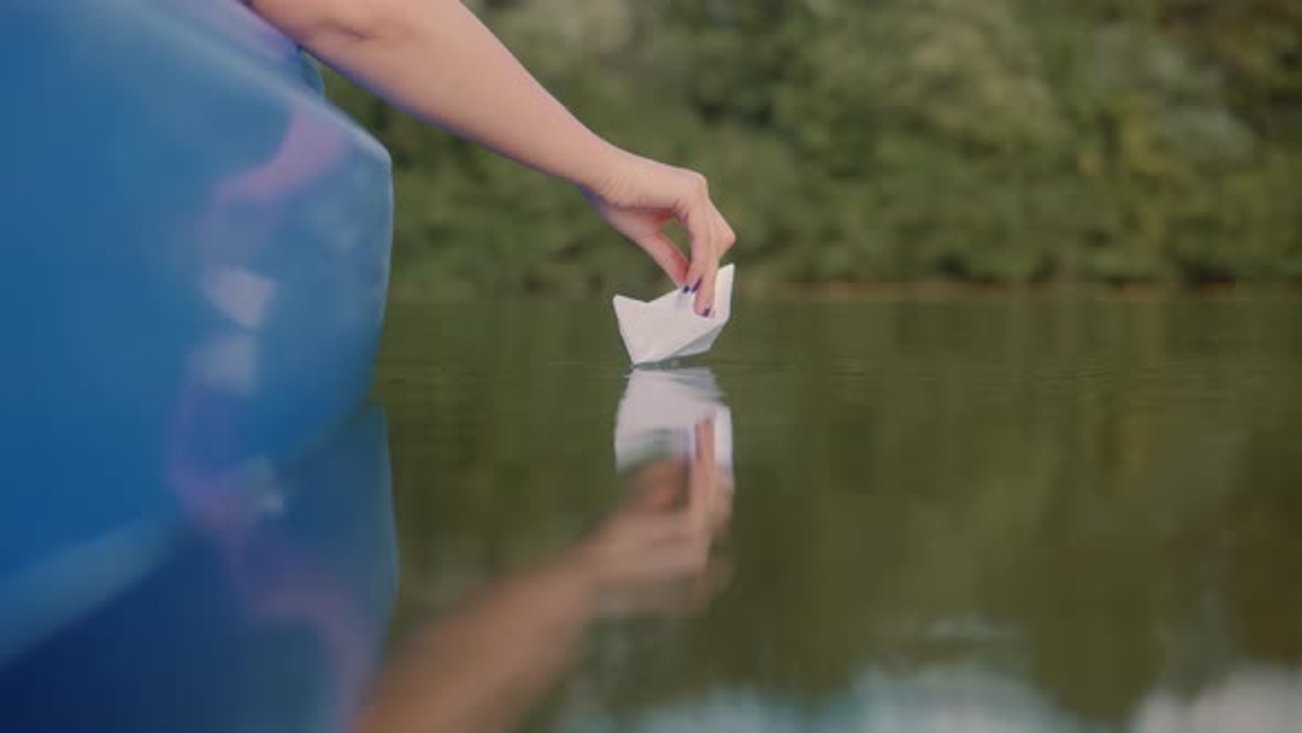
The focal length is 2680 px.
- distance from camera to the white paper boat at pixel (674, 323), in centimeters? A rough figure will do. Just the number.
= 202
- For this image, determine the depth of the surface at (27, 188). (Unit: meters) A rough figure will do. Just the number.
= 1.18
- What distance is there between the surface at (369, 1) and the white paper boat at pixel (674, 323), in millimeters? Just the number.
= 572
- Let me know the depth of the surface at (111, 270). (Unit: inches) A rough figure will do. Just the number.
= 48
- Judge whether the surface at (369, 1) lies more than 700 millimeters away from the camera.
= yes
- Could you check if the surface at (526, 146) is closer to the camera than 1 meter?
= no
